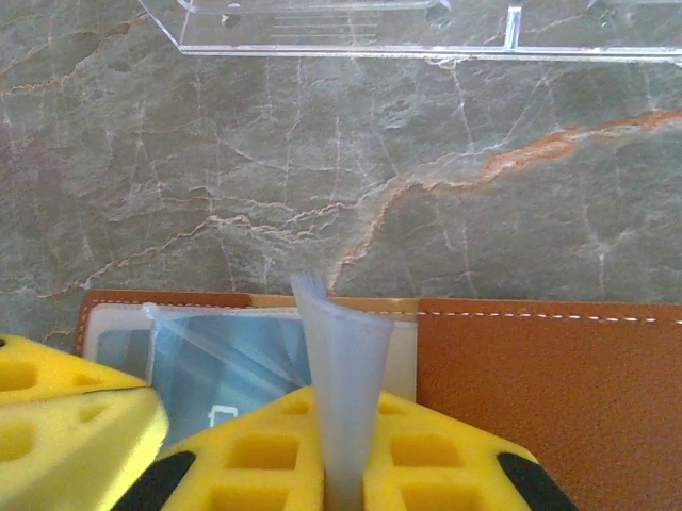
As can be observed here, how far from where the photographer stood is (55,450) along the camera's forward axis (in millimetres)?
73

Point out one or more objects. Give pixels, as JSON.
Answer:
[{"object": "clear film", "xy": [213, 362]}]

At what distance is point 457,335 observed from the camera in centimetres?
9.2

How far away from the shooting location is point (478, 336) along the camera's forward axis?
0.090 m

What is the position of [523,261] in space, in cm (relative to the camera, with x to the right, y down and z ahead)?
(4.0, 0.2, 9.2)

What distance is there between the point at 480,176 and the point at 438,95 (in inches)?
0.93

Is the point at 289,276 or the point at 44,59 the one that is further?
the point at 44,59

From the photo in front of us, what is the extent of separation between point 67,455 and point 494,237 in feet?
0.307

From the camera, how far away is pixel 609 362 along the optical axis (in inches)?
3.25

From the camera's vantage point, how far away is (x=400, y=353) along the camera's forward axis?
0.095 meters

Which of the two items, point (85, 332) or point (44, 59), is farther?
point (44, 59)

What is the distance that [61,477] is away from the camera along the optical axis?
0.230 ft

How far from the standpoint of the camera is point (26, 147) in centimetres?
14.8

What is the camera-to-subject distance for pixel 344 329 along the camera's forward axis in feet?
0.189

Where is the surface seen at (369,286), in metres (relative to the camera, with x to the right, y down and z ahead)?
(0.006, 0.009, 0.102)

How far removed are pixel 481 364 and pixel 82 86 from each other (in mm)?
155

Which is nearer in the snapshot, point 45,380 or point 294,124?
point 45,380

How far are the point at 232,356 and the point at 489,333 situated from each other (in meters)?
0.060
